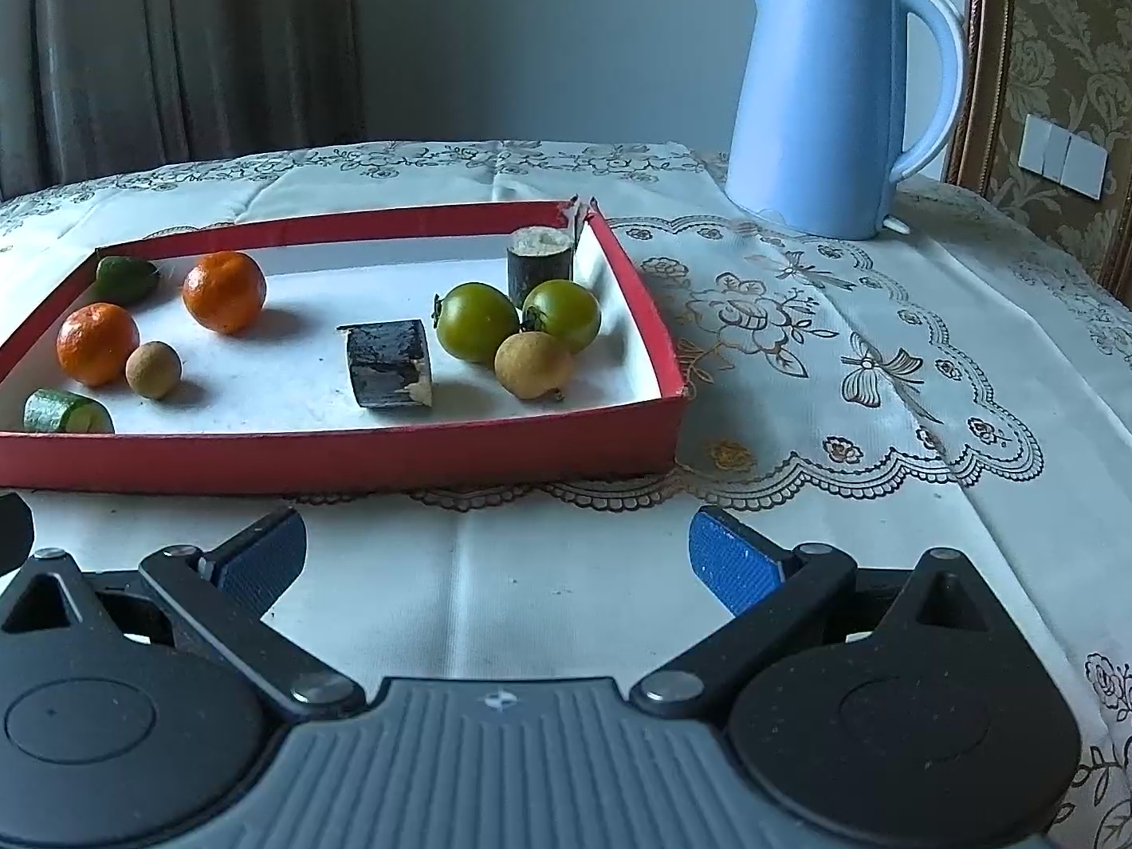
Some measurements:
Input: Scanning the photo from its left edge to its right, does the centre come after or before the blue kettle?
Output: before
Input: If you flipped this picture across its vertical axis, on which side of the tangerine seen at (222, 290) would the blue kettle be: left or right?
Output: left
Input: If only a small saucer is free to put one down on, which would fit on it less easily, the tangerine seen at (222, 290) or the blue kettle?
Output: the blue kettle
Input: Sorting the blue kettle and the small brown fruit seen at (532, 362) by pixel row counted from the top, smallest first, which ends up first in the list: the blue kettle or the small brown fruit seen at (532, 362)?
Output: the blue kettle
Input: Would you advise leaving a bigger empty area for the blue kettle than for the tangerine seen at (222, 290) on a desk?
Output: yes
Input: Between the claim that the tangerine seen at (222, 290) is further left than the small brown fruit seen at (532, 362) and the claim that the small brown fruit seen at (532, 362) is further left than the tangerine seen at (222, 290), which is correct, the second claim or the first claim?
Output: the first claim
